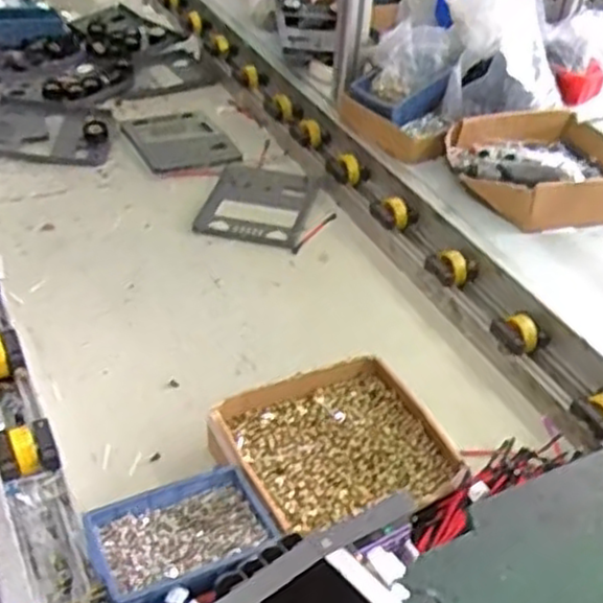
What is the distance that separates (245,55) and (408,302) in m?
0.773

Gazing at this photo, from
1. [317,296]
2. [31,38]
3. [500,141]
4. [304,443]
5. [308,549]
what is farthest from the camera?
[31,38]

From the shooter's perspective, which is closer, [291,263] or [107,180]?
[291,263]

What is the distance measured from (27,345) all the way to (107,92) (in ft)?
2.460

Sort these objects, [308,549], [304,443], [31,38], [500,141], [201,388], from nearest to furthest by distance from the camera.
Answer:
[308,549]
[304,443]
[201,388]
[500,141]
[31,38]

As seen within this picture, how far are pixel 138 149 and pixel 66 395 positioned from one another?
57.6 centimetres

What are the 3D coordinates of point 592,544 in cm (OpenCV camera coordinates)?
(24.4, 20.5, 61.5)

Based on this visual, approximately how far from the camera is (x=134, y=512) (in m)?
0.683

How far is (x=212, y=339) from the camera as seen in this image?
0.943 m

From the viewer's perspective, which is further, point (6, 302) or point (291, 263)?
point (291, 263)

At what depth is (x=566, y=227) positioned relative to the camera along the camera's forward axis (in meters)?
1.032

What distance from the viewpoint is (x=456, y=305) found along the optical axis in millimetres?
976

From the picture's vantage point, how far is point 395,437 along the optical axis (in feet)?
2.580

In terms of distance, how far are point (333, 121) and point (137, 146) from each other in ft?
1.085

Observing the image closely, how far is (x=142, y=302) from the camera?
1014 mm

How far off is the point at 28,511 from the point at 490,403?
49.7 centimetres

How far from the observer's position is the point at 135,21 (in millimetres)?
1738

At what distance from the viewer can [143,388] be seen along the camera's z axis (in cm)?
87.5

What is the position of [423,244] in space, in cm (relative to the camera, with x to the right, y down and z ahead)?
(17.5, -8.1, 108.8)

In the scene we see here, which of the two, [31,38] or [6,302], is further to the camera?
[31,38]

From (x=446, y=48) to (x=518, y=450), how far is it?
2.230 ft

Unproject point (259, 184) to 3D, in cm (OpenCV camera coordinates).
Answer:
(-6.4, -18.4, 124.5)

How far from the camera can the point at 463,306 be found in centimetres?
97.0
